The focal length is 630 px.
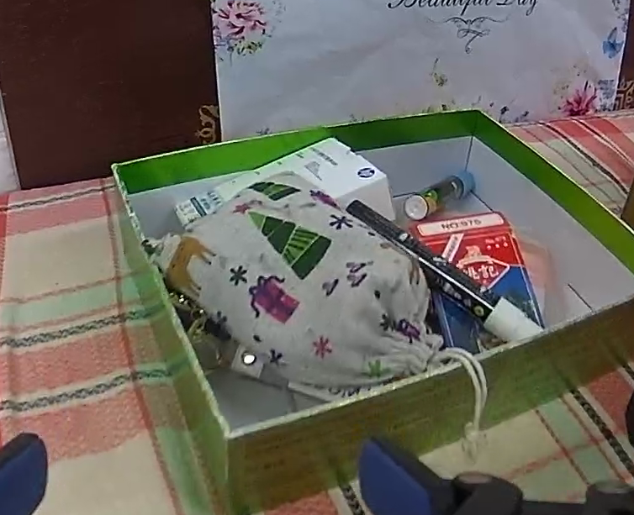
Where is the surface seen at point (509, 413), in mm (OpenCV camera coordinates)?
(102, 78, 309)

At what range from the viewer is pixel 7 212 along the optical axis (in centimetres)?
43.4

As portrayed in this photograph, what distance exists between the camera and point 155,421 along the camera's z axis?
0.943ft

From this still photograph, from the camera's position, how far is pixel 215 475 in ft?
0.827

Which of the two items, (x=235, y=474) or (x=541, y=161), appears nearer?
(x=235, y=474)

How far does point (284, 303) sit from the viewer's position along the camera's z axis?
27.5 centimetres

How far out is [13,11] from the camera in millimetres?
389

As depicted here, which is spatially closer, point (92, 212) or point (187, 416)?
point (187, 416)

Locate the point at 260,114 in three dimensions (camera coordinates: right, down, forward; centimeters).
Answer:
(-4.5, -11.8, 51.0)

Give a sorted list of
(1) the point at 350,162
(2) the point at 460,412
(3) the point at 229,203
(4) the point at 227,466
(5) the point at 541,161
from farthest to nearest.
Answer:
(5) the point at 541,161, (1) the point at 350,162, (3) the point at 229,203, (2) the point at 460,412, (4) the point at 227,466

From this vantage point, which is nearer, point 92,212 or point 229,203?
point 229,203

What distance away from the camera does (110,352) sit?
1.063 feet

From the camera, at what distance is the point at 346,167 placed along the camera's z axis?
0.365 metres

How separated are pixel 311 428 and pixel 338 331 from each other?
43 millimetres

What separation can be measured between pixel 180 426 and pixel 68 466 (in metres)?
0.058

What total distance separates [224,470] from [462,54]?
0.454m

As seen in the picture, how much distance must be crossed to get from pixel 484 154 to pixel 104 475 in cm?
34.5

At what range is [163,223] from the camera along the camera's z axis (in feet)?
1.266

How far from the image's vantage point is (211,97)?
0.486 m

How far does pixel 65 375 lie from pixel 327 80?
1.079 ft

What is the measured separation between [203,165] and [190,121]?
0.128m

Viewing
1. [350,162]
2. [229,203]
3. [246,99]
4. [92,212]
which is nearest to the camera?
[229,203]

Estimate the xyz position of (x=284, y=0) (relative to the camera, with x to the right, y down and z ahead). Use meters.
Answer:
(-0.019, -0.199, 0.459)
